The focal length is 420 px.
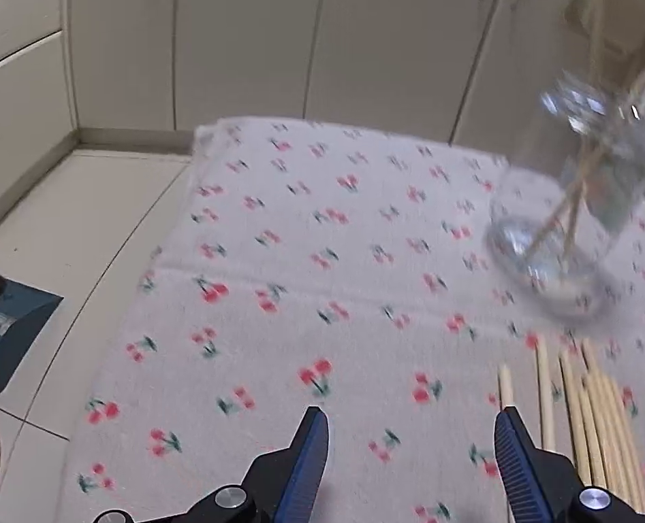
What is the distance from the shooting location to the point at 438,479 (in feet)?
0.438

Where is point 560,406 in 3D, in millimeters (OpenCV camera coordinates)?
(107, 65, 160)

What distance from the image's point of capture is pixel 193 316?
0.594ft

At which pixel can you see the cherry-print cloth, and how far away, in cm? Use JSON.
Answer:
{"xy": [344, 305], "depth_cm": 19.5}

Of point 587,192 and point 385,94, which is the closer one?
point 587,192

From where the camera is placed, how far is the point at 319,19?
854 mm

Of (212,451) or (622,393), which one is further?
(622,393)

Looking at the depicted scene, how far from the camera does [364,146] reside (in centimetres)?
31.5

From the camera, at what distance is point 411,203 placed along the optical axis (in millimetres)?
266

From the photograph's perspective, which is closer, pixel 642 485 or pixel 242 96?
pixel 642 485

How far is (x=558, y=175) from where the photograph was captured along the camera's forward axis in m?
0.192

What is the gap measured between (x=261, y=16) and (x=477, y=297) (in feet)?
3.036

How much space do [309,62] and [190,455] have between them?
3.170 ft

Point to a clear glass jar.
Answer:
(575,203)

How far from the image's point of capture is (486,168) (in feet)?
1.058

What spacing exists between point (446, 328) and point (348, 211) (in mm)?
96

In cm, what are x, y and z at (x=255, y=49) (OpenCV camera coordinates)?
(-18.3, -51.7, 92.8)

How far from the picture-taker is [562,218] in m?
0.203

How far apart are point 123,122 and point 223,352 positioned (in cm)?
119.4
